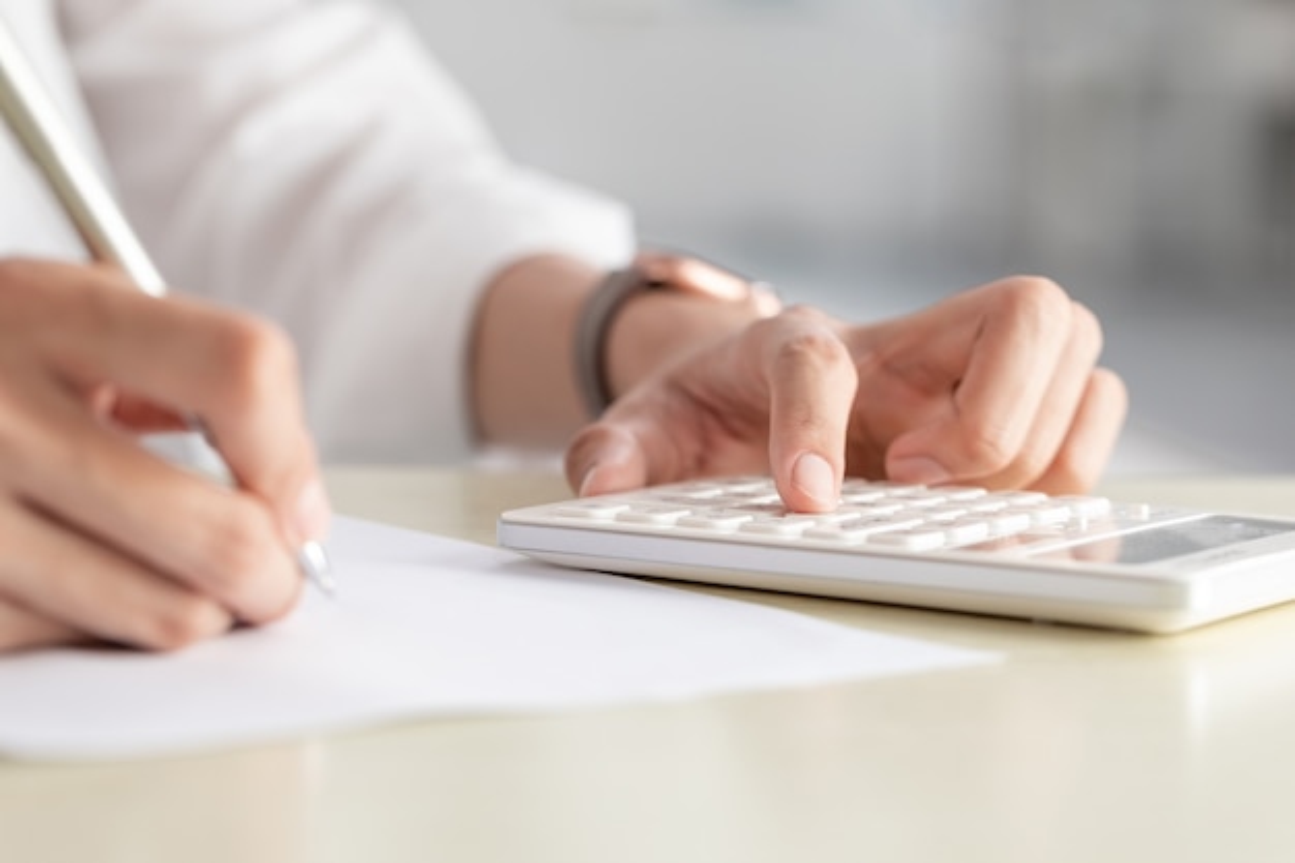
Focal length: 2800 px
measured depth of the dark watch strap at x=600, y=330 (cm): 64
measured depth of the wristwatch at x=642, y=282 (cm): 64
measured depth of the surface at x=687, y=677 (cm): 38
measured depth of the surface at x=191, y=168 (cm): 79
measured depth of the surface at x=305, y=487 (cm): 38
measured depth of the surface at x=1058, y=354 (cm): 50
